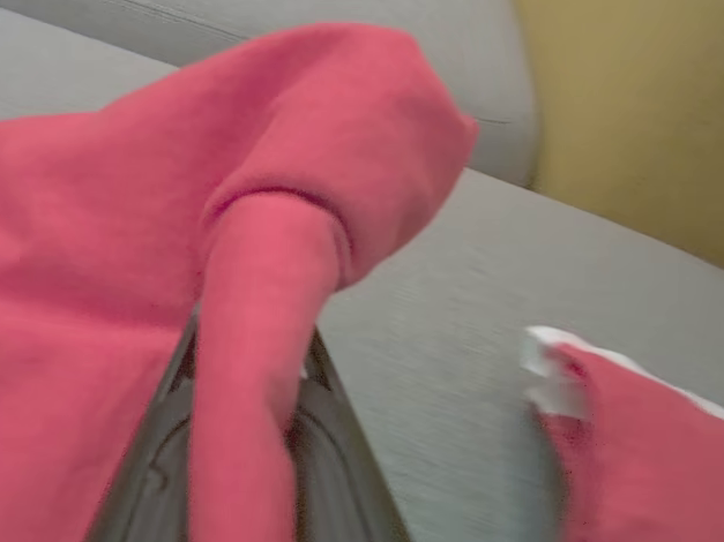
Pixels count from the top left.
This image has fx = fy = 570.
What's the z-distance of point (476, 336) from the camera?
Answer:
It's 26.1 centimeters away.
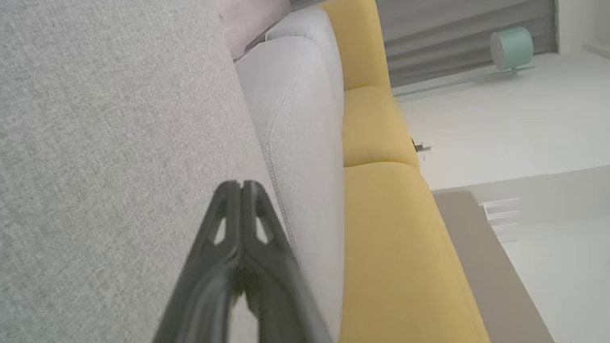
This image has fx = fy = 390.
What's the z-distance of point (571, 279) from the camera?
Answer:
It's 175.6 centimeters away.
